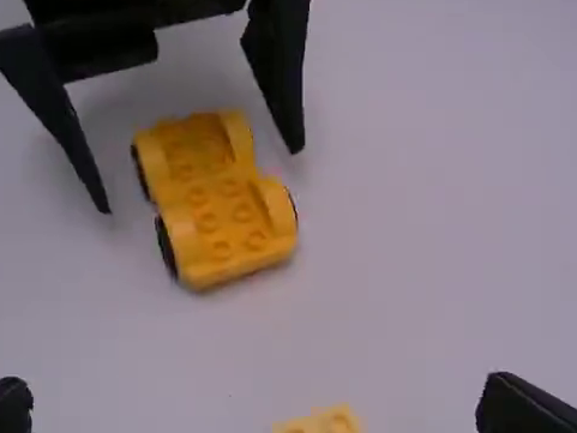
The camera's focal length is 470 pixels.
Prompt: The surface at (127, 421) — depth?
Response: 17.5 centimeters.

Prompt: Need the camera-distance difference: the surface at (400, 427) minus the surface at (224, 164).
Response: -4.4 centimeters.

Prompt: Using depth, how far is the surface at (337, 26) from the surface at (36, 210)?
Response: 24.5 centimeters.

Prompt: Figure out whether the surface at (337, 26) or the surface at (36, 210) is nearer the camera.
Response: The surface at (36, 210).

